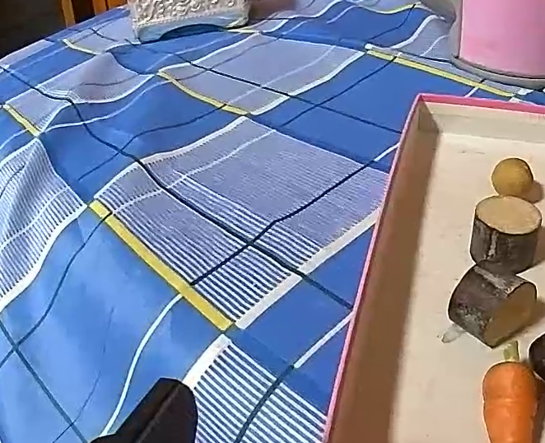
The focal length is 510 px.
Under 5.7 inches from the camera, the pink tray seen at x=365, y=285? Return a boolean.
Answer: false
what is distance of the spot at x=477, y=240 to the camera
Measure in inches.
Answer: around 9.4 inches
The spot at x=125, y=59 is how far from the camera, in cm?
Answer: around 61.0 centimeters
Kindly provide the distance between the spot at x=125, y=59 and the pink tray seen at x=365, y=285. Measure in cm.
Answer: around 51.8 centimeters
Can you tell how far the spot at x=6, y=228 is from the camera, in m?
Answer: around 0.361 meters
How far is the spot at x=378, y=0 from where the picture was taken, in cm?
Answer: around 64.9 centimeters
